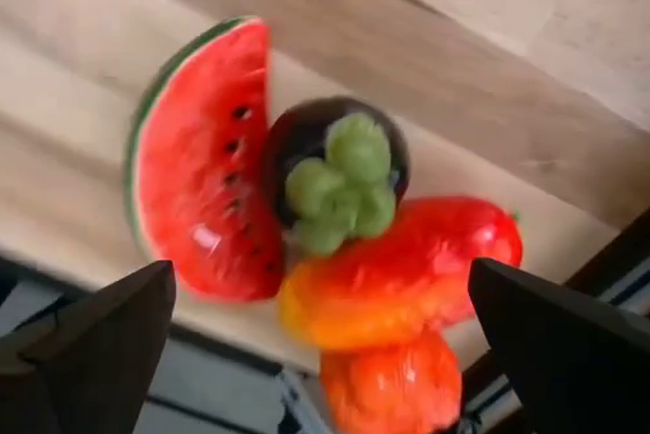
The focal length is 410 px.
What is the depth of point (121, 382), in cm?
7.9
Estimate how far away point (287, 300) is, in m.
0.191
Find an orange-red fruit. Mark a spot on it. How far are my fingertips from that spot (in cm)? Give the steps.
Where the fingertips would meet: pixel (329, 274), depth ≈ 10.9 cm
Orange-red fruit: pixel (390, 383), depth ≈ 20.6 cm
Ahead = object depth - fingertip depth = 20.6 - 10.9 = 9.7 cm
Right of the fingertips ≈ 4.0 cm
Down from the fingertips ≈ 7.2 cm
Distance = sqrt(ahead^2 + right^2 + down^2) = sqrt(9.7^2 + 4.0^2 + 7.2^2) = 12.7 cm
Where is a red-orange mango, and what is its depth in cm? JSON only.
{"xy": [409, 275], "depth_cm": 16.6}
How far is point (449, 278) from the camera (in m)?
0.164
